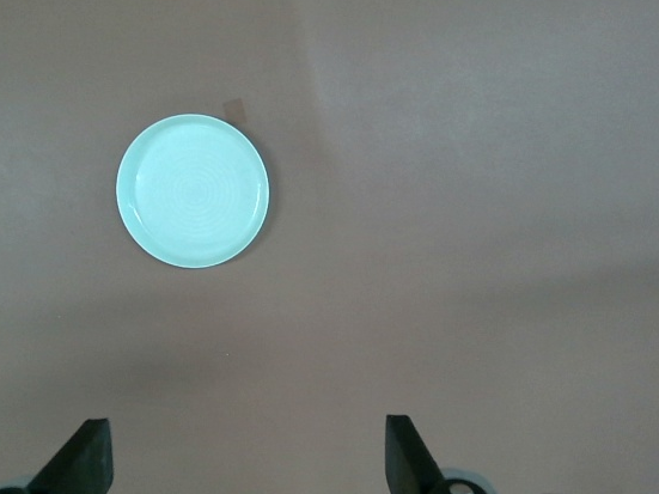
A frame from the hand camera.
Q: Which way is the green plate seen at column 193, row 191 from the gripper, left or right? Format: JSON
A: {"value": "left"}
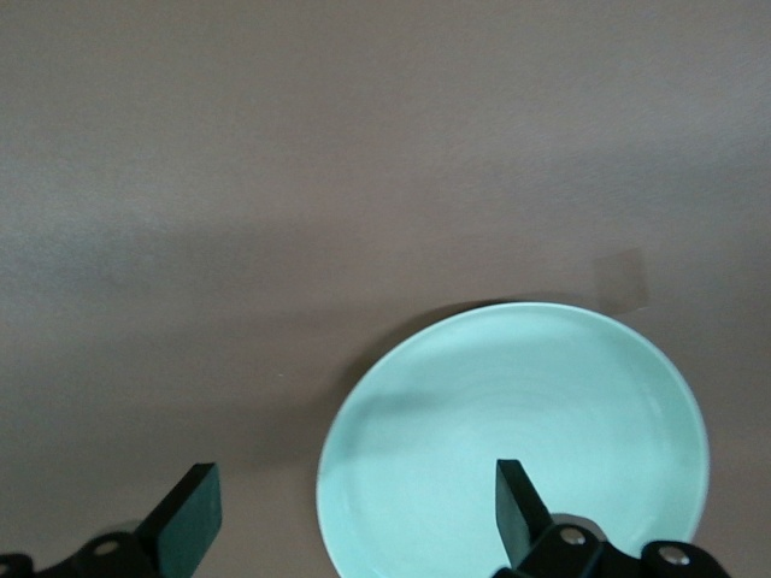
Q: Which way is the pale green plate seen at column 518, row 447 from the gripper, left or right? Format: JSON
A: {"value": "right"}
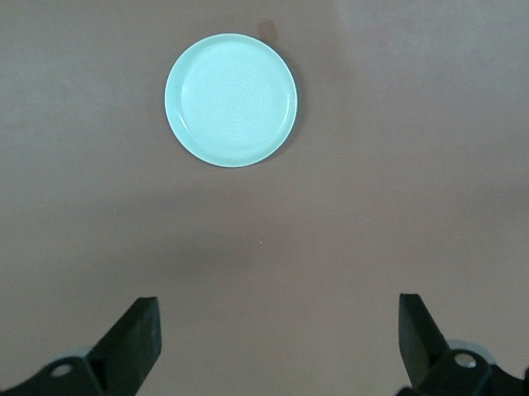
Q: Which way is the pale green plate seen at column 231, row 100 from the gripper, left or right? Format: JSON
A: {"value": "left"}
